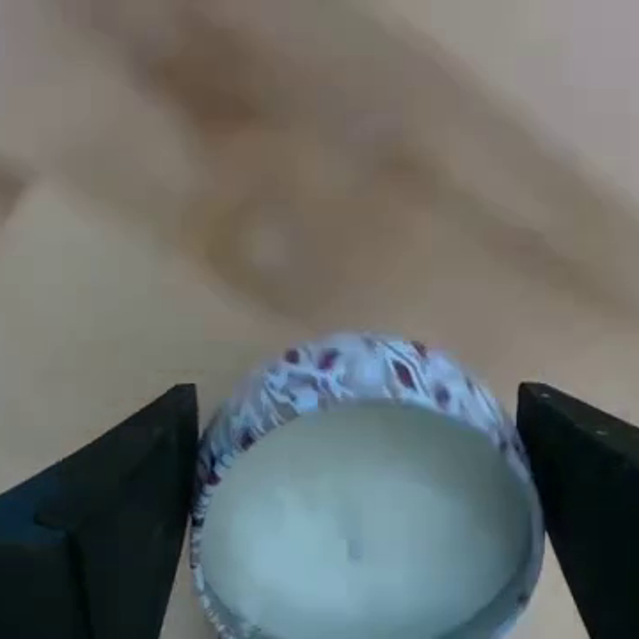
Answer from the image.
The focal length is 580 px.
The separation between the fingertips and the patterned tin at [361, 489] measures 16 mm.
